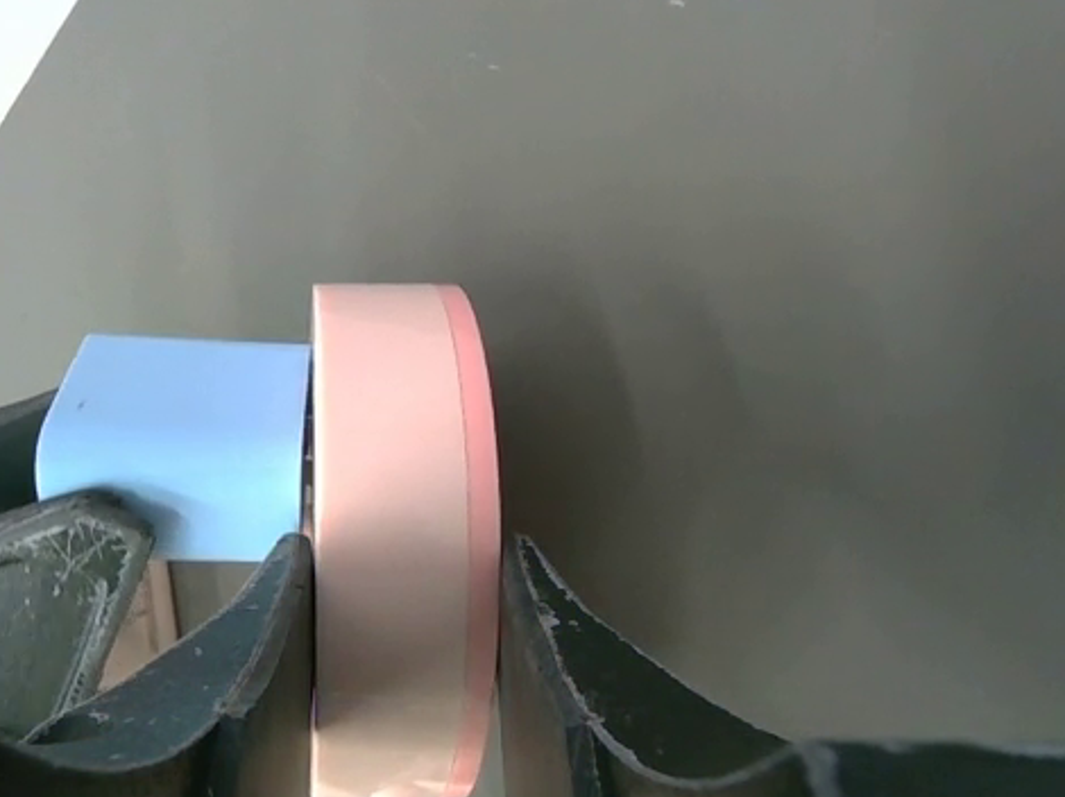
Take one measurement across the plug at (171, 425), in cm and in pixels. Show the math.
True span ≈ 4.2 cm
Edges: (165, 557), (176, 338)
Span in pixels = √((176 - 165)² + (557 - 338)²) = 219 px
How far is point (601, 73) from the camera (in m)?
0.19
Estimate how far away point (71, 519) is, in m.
0.15
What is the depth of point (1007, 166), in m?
0.13
